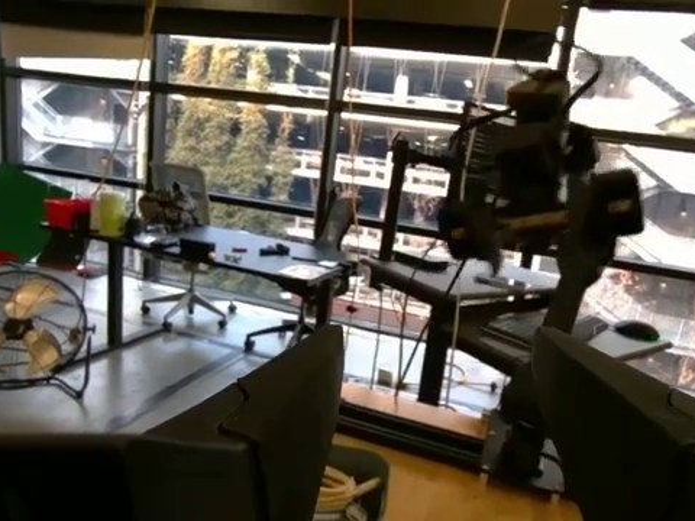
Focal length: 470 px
Compare the surface at 16,36 with the surface at 384,78: which one is closer to the camera? Answer in a sentence. Pretty sure it's the surface at 384,78.
Tell me how far into the scene the surface at 659,366 sits, measured from the camera. Answer in a sentence. I'd say 10.0 feet.
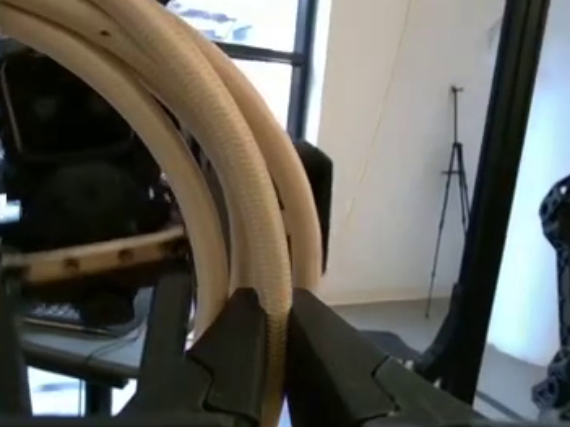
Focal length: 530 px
Compare the surface at 273,244 with the surface at 411,69: which one is closer to the camera? Answer in a sentence. Pretty sure it's the surface at 273,244.
Tell me how far into the scene the surface at 539,137 sits, measured from the camera. Answer in a sentence. I'd say 10.8 feet.
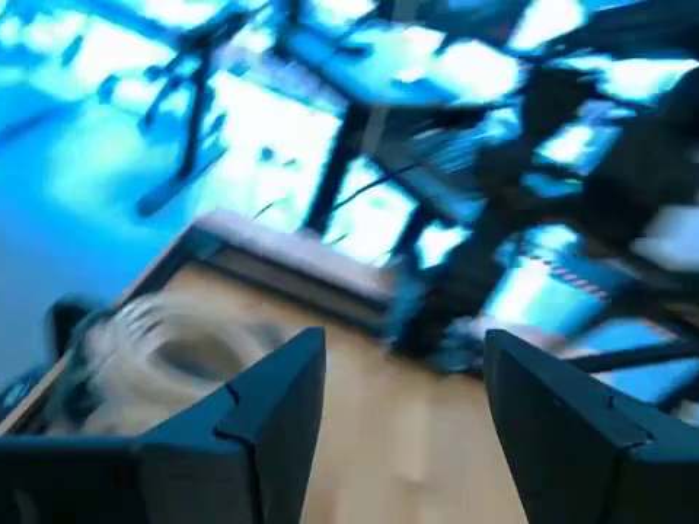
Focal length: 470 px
Compare the surface at 696,153 with the surface at 19,168: which one is closer to the camera? Answer in a sentence. Pretty sure it's the surface at 696,153.
Tell me how far into the scene the surface at 69,236 sits, measured from the camera. Answer in a sentence. I'd say 5.6 feet.
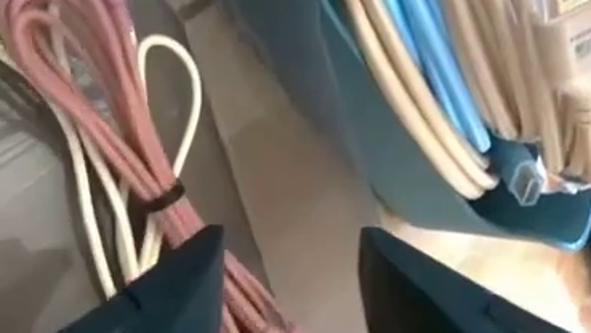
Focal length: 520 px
Compare the surface at 487,183 with the surface at 529,319: which one is closer to the camera? Answer in a sentence. Pretty sure it's the surface at 529,319.
Tell me how far into the scene the surface at 524,271 sits, measured from the camera. Answer in a sentence. I'd say 1.3 feet.
